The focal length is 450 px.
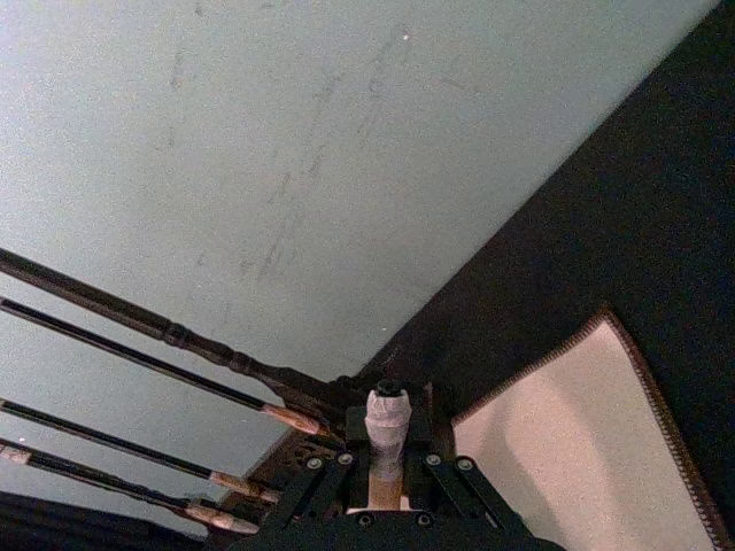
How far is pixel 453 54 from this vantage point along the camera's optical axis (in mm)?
312

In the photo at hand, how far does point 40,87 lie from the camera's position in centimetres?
34.8

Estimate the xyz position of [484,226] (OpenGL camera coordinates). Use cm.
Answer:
(10.6, 4.4, -40.4)

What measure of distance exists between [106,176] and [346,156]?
21.6 centimetres

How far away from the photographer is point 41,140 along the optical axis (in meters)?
0.379

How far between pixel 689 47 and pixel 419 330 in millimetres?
300

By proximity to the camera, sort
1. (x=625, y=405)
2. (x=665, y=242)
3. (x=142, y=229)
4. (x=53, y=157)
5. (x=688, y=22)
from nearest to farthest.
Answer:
(x=625, y=405) < (x=665, y=242) < (x=688, y=22) < (x=53, y=157) < (x=142, y=229)

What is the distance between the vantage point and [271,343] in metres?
0.537

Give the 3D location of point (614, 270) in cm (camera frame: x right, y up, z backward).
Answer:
(14.3, 0.3, -25.7)

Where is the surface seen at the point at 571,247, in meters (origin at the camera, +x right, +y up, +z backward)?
(0.137, 0.019, -0.298)

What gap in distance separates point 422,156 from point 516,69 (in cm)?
9.2

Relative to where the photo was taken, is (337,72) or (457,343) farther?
(457,343)

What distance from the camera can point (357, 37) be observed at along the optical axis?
1.013ft

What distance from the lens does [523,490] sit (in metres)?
0.247

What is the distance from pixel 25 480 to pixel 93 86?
2.839ft

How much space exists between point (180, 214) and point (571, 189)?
13.13 inches

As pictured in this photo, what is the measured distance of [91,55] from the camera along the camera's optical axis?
1.079 ft

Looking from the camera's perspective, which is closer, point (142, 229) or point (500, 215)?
point (500, 215)

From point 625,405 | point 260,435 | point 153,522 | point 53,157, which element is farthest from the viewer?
point 153,522

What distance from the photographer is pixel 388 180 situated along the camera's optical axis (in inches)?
14.99

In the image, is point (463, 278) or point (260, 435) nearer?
point (463, 278)

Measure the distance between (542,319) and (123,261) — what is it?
404 millimetres

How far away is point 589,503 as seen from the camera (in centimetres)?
21.0
